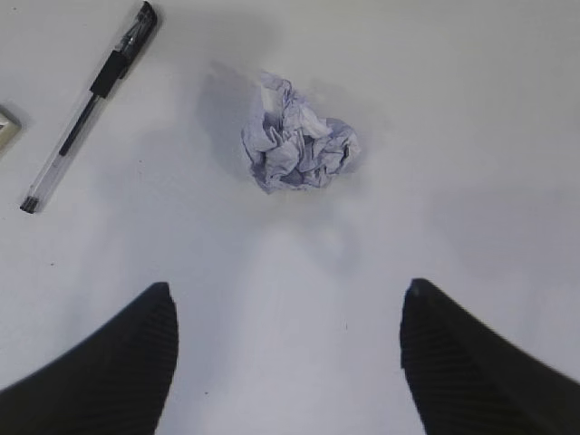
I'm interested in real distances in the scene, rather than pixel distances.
Operator: Can you estimate how far the spot at pixel column 408, row 74 is from the spot at pixel column 61, row 371? Round it. Answer in a sentence.
Robot: The vector from the spot at pixel column 61, row 371 to the spot at pixel column 408, row 74 has a length of 28 centimeters.
Operator: At what distance from the camera does the spot at pixel column 61, row 371 appear? Round it. Answer in a sentence.
Robot: The spot at pixel column 61, row 371 is at a depth of 8 centimeters.
Operator: how much farther is the spot at pixel column 78, row 334 compared to the spot at pixel column 162, row 367
Round it. Answer in a sentence.
Robot: The difference in camera distance, the spot at pixel column 78, row 334 minus the spot at pixel column 162, row 367, is 16 centimeters.
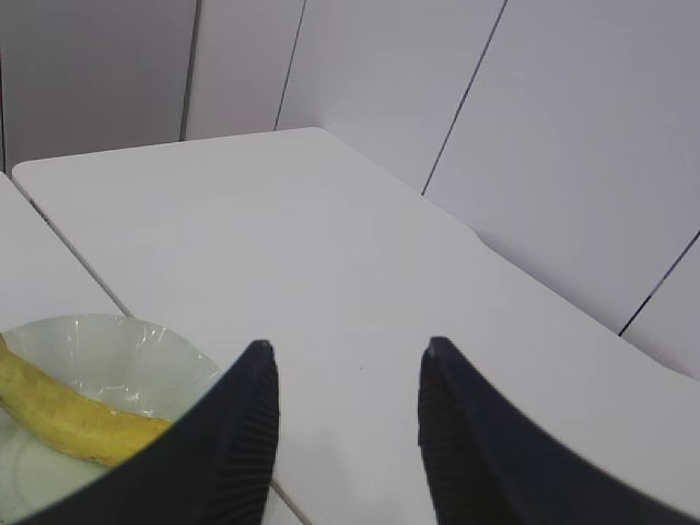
Operator: Can you estimate how far the spot at pixel column 377, row 272 is from the spot at pixel column 541, row 359? Round it. Answer in a sentence.
Robot: The vector from the spot at pixel column 541, row 359 to the spot at pixel column 377, row 272 has a length of 24 centimeters.
Operator: At what distance from the camera does the spot at pixel column 35, row 283 appear? Round it. Answer in a sentence.
Robot: The spot at pixel column 35, row 283 is at a depth of 56 centimeters.
Operator: how much farther is the spot at pixel column 168, row 19 compared to the spot at pixel column 492, row 189
Round it. Answer in a sentence.
Robot: The difference in camera distance, the spot at pixel column 168, row 19 minus the spot at pixel column 492, row 189, is 42 centimeters.
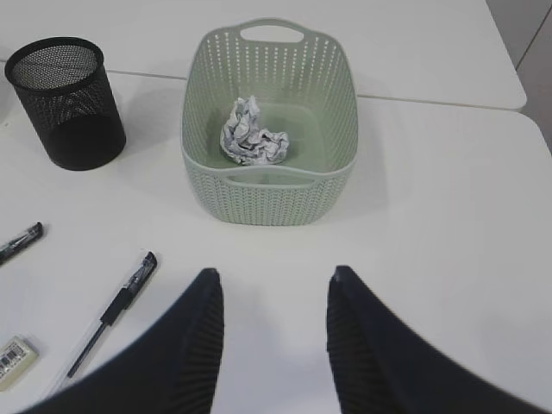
Operator: Can you estimate how far the spot at pixel column 314, row 122 is from the spot at pixel column 480, row 356? Round it. Answer in a sentence.
Robot: The vector from the spot at pixel column 480, row 356 to the spot at pixel column 314, row 122 has a length of 29 centimeters.
Operator: At what distance from the camera does the spot at pixel column 539, row 327 appear? Round it. Answer in a sentence.
Robot: The spot at pixel column 539, row 327 is at a depth of 35 centimeters.
Operator: how much farther is the spot at pixel column 289, row 18 compared to the spot at pixel column 115, row 173
Round it. Answer in a sentence.
Robot: The difference in camera distance, the spot at pixel column 289, row 18 minus the spot at pixel column 115, row 173, is 21 centimeters.
